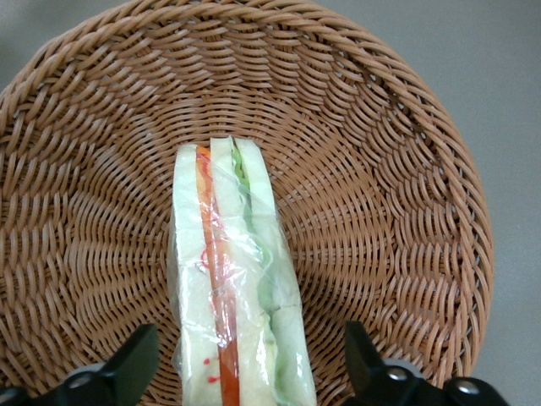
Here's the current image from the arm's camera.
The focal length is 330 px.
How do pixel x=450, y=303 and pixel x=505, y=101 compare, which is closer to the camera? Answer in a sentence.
The nearer one is pixel x=450, y=303.
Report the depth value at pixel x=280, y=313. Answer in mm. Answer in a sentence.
The camera is 125 mm from pixel x=280, y=313.
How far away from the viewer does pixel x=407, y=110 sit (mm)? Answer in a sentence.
I'd say 172 mm.
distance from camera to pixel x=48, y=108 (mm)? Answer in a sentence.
Its depth is about 187 mm.
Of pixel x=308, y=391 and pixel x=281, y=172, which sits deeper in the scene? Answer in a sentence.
Pixel x=281, y=172 sits farther back.
